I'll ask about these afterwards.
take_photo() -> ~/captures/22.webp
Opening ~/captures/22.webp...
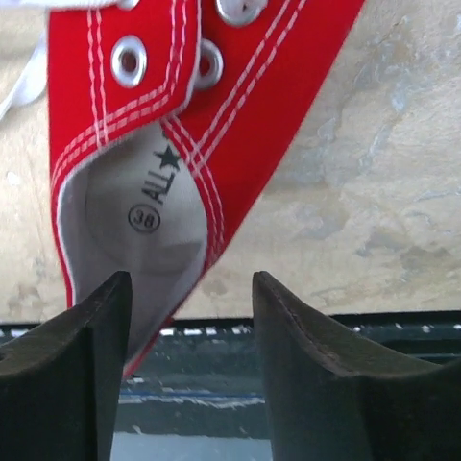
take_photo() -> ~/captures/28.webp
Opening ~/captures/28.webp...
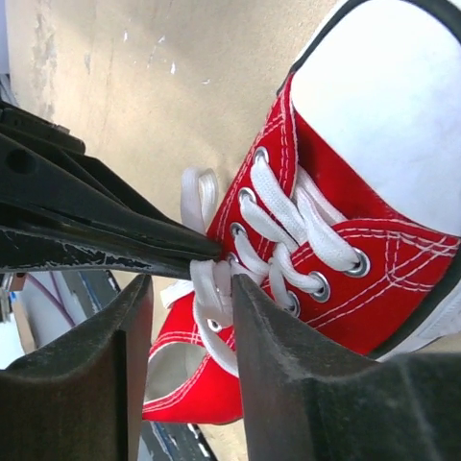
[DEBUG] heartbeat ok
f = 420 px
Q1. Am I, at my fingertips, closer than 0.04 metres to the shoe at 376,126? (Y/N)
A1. N.

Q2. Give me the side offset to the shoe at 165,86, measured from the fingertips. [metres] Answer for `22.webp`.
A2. Left by 0.005 metres.

